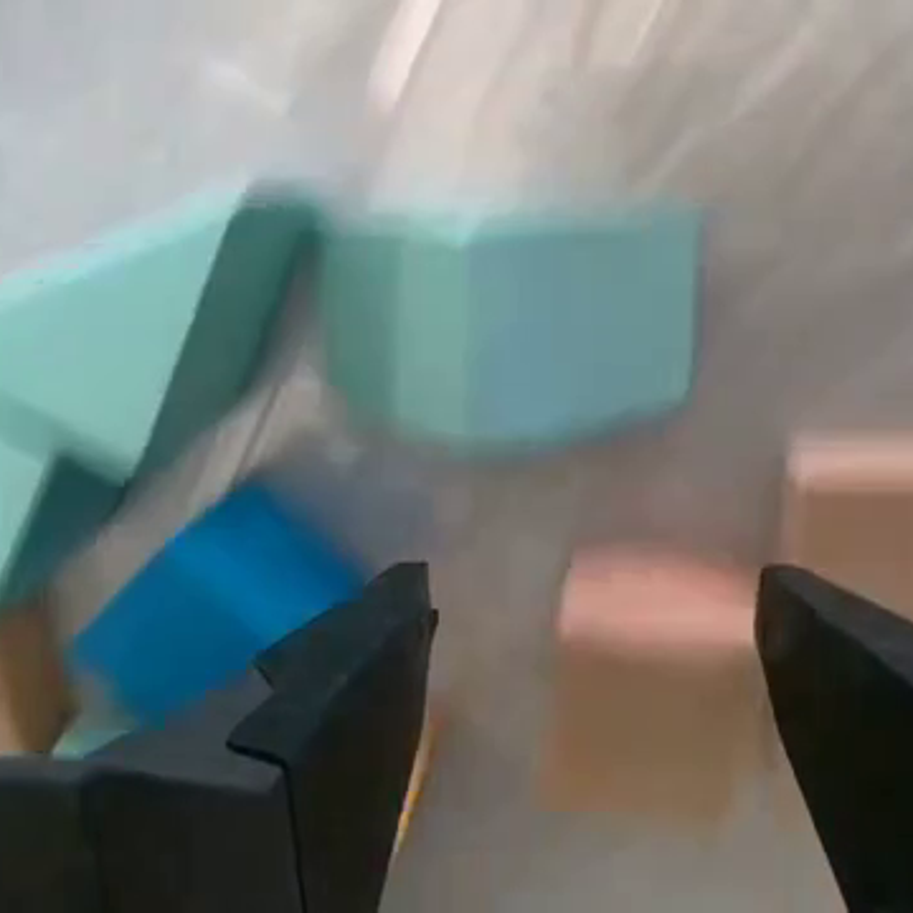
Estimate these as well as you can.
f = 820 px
Is the light blue block at (508,315) found to the left or right of the tan block at (899,495) in this wrist-cam image?
Answer: left
Given a maximum jaw aperture of 2 centimetres, is the light blue block at (508,315) narrow enough to be grasped between the jaws?
Answer: no
in the photo, does the light blue block at (508,315) have to go down or up to get to the tan block at (899,495)?
Answer: down
